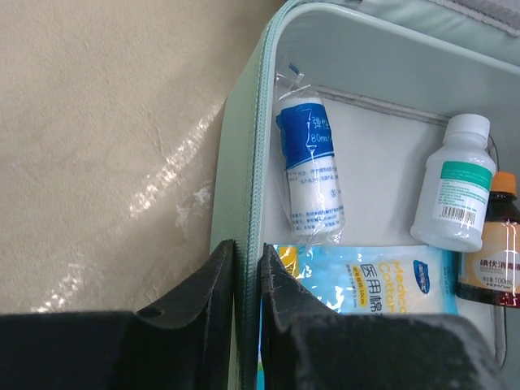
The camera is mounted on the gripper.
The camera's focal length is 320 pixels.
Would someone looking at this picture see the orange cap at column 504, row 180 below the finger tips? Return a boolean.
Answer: False
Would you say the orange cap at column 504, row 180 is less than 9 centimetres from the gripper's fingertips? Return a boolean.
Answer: False
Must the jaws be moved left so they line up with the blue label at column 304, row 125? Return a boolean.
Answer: False
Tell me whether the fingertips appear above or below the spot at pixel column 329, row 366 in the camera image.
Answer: Above
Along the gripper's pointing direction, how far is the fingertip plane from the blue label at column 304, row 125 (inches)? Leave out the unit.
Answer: 3.1
